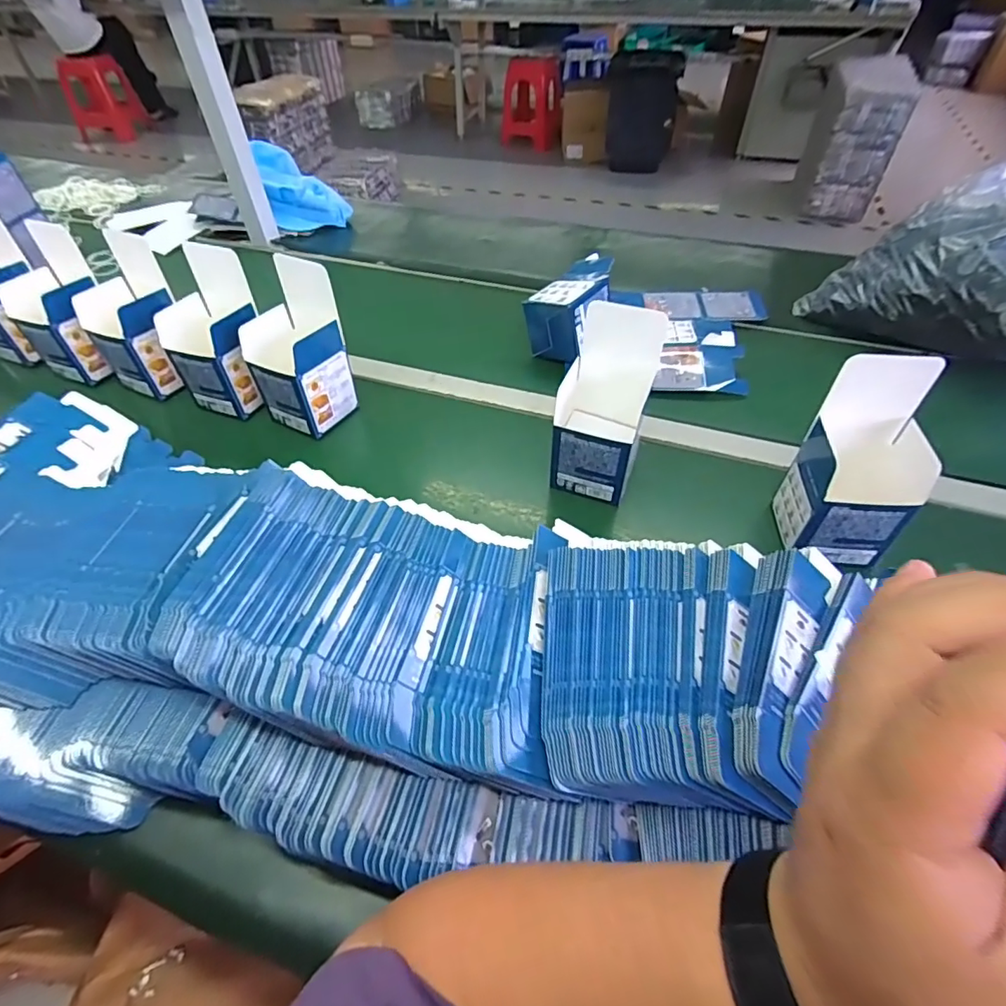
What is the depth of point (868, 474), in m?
0.428
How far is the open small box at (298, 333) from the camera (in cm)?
62.3
